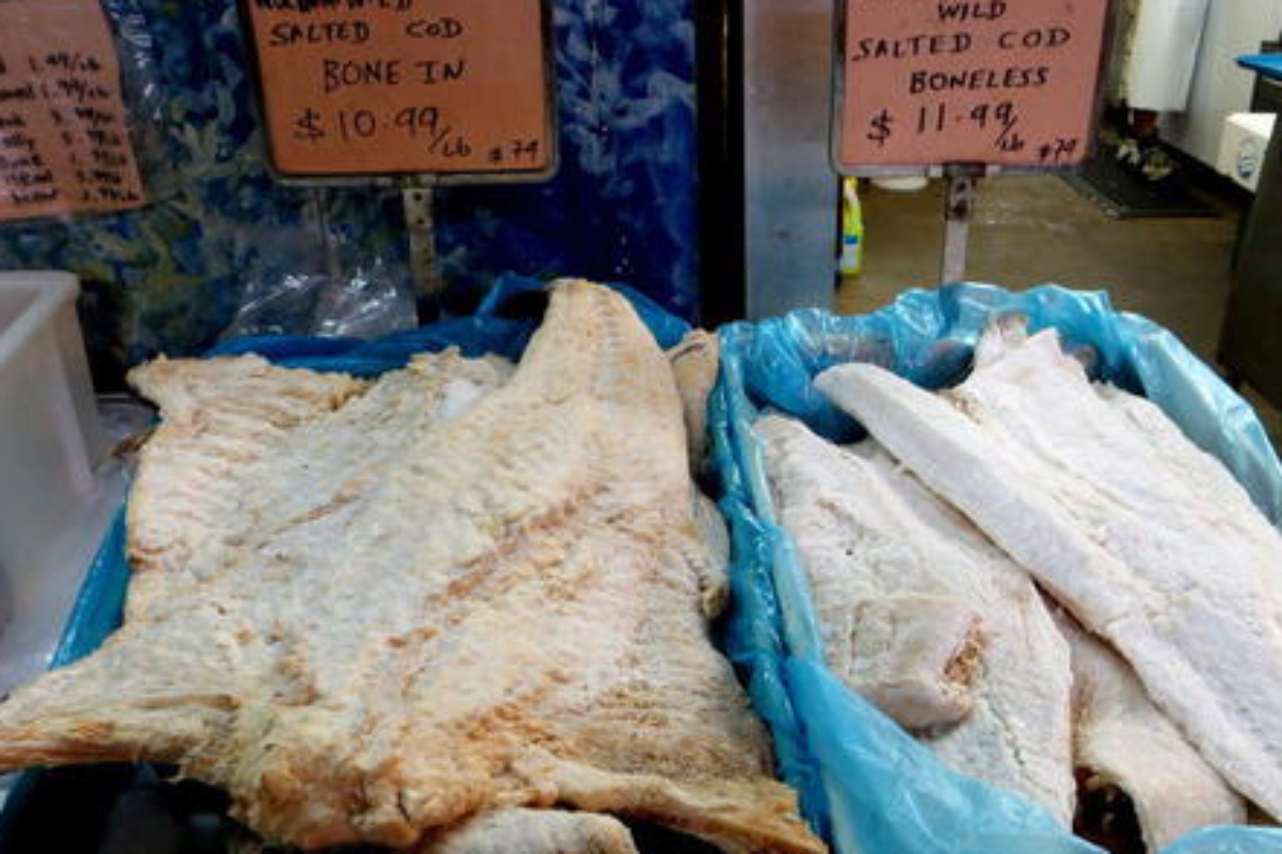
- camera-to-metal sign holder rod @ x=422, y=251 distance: 98 cm
